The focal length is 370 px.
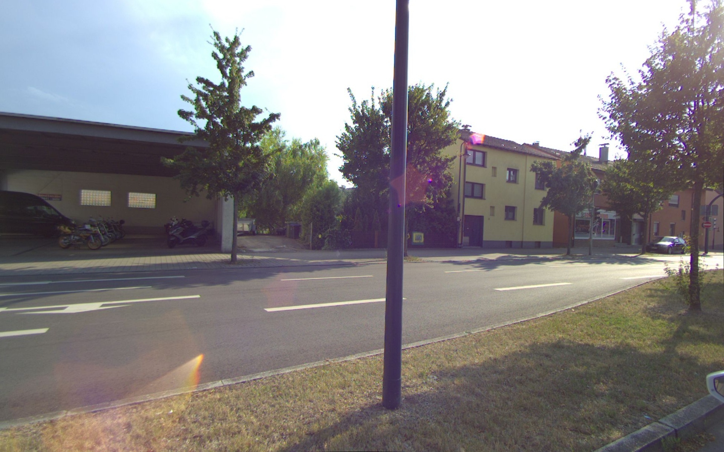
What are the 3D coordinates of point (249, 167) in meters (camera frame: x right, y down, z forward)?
(-4.49, -2.29, 14.41)

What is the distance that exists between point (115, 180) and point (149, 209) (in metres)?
3.38

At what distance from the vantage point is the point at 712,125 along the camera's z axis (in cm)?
602

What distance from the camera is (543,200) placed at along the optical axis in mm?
24956

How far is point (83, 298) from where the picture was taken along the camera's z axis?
7059mm

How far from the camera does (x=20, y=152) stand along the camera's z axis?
19.6 m

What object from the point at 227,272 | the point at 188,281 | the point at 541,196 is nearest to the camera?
the point at 188,281

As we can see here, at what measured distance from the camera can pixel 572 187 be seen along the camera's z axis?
24.3m

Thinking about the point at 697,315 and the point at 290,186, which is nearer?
the point at 697,315

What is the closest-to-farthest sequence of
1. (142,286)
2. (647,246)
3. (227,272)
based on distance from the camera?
(142,286)
(227,272)
(647,246)

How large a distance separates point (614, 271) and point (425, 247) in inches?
428

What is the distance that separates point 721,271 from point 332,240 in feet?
53.8

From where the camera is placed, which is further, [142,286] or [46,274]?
[46,274]

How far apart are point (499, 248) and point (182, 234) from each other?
753 inches

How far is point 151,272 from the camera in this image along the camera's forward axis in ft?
35.2

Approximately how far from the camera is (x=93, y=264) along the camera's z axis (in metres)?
11.9

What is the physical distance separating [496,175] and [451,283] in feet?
64.1

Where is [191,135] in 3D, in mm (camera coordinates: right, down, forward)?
(-6390, -3288, 13671)

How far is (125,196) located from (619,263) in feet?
117

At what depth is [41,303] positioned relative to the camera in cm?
652

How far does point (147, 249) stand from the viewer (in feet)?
52.9

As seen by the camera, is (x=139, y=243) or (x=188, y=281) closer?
(x=188, y=281)

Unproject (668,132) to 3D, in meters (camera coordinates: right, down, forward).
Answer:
(4.97, -1.52, 6.07)
